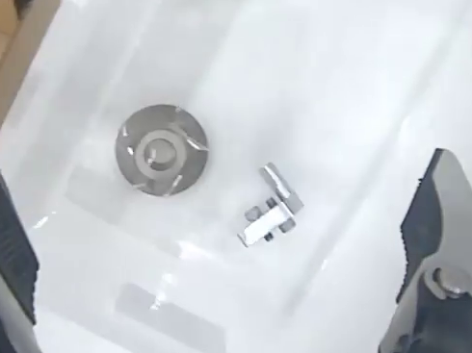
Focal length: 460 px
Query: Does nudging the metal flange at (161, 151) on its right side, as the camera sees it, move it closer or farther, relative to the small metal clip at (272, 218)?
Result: farther
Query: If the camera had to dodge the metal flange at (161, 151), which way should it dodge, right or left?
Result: right
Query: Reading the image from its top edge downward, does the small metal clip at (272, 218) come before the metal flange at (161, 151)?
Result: no
